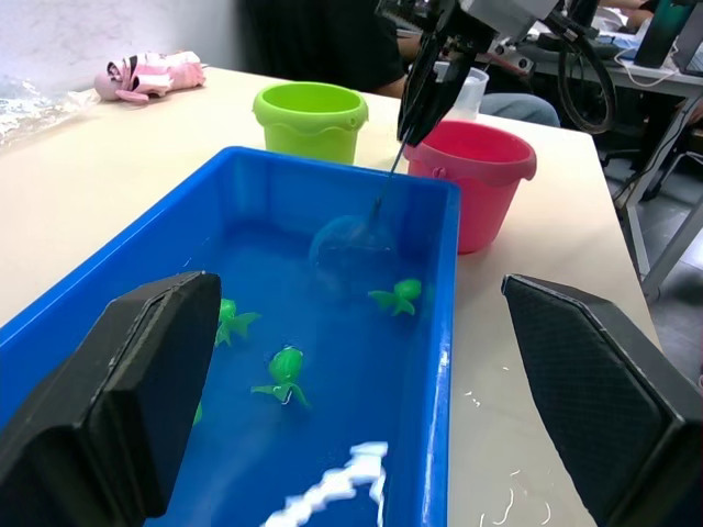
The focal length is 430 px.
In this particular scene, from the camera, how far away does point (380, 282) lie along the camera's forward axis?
1.063 ft

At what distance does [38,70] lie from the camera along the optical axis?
638 mm

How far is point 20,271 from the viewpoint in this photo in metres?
0.330

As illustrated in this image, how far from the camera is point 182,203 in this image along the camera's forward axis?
292 mm

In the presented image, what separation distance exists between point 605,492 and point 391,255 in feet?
0.934

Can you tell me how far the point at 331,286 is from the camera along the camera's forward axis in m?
0.319

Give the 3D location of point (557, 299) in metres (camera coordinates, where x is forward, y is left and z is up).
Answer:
(0.079, -0.039, -0.006)

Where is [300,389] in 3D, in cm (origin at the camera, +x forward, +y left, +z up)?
(24.4, 2.5, -7.0)

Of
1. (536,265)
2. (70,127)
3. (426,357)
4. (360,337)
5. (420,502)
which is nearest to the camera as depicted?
(420,502)

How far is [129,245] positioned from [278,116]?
212mm

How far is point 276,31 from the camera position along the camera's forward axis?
3.015 ft

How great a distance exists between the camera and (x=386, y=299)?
30.4 cm

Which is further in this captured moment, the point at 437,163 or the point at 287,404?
the point at 437,163

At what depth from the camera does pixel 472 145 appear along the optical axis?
0.413 m

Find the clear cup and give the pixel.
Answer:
(469, 93)

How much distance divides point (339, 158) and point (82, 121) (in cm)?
41.6

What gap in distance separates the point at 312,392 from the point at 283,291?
0.289ft
